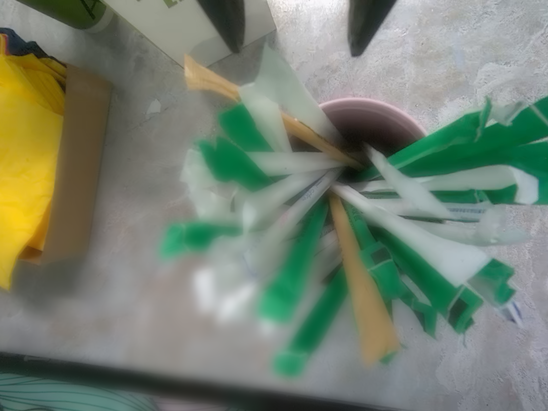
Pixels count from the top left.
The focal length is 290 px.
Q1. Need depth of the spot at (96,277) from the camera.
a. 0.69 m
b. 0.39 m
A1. b

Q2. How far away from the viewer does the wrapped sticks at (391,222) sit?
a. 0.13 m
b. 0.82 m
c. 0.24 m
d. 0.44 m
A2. a

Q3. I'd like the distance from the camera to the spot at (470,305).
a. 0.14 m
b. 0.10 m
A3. b

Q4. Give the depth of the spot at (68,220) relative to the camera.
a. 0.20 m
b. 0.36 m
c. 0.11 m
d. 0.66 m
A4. b

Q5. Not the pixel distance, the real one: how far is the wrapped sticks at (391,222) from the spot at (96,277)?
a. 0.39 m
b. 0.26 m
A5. a

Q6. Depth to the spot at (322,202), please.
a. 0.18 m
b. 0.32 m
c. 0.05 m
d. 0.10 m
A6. a

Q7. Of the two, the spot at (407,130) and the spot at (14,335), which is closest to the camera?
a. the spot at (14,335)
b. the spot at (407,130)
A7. b

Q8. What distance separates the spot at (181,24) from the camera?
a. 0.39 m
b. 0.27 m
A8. b

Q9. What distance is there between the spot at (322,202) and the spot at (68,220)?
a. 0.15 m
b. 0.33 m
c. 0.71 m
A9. b

